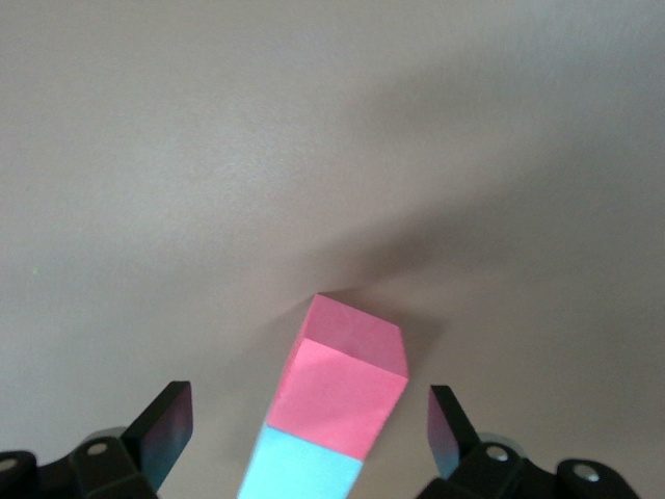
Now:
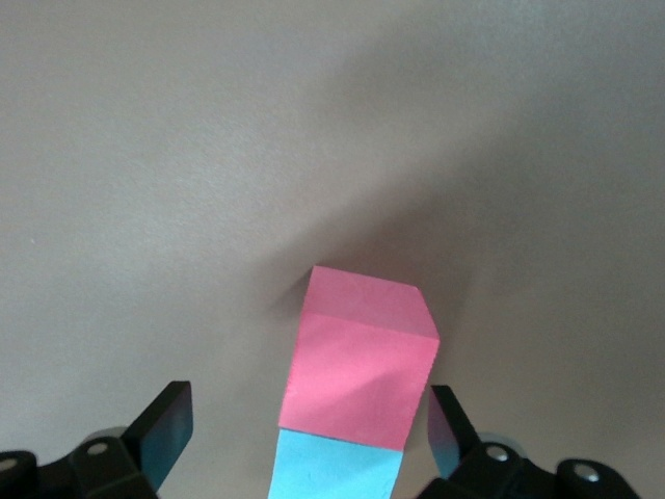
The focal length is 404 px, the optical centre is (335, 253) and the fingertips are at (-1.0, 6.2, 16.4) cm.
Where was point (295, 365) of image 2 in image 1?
[288, 379]
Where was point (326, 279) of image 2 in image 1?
[324, 308]
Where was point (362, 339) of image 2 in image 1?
[345, 368]
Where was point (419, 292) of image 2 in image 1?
[399, 332]
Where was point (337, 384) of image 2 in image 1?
[319, 399]
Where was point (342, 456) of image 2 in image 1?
[313, 458]
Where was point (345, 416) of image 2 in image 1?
[321, 427]
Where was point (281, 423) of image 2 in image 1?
[266, 422]
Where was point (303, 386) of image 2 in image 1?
[292, 397]
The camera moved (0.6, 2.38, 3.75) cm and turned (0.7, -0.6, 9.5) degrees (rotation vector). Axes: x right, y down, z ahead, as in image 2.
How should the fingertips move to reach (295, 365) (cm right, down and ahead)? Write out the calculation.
Match in image 1: (288, 379)
Lens distortion: small
Corrected for the turn = (288, 379) rotated by (-0.7, 0.6, -9.5) degrees = (314, 390)
Shift in y = 390 - 365 = 25 px
Pixels from centre = 390 - 253 = 137 px
Depth = (focal length * move down - pixels from centre * move ahead) / shift = (404 * 2.38 - 137 * 3.75) / 25 = (961.52 - 513.75) / 25 = 447.77 / 25 = 17.9 cm
Right of the camera = (x - centre x) * depth / focal length = (295 - 335) * 17.9 / 404 = -1.8 cm
Down from the camera = (y - centre y) * depth / focal length = (365 - 253) * 17.9 / 404 = 5.0 cm
Offset = (right, down, depth) - fingertips = (-1.8, 5.0, 17.9) - (-1.0, 6.2, 16.4) = (-0.8, -1.2, 1.5) cm
Would the fingertips close on that exact spot? no
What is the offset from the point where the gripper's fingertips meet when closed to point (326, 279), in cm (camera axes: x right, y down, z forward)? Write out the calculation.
Match in image 1: (324, 308)
Lens distortion: small
Corrected for the turn = (324, 308) rotated by (-0.7, 0.6, -9.5) degrees = (338, 314)
Shift in y = 314 - 279 = 35 px
Pixels from centre = 314 - 253 = 61 px
Depth = (focal length * move down - pixels from centre * move ahead) / shift = (404 * 2.38 - 61 * 3.75) / 35 = (961.52 - 228.75) / 35 = 732.77 / 35 = 20.9 cm
Right of the camera = (x - centre x) * depth / focal length = (326 - 335) * 20.9 / 404 = -0.5 cm
Down from the camera = (y - centre y) * depth / focal length = (279 - 253) * 20.9 / 404 = 1.3 cm
Offset = (right, down, depth) - fingertips = (-0.5, 1.3, 20.9) - (-1.0, 6.2, 16.4) = (0.5, -4.9, 4.5) cm
Would the fingertips close on that exact spot? no
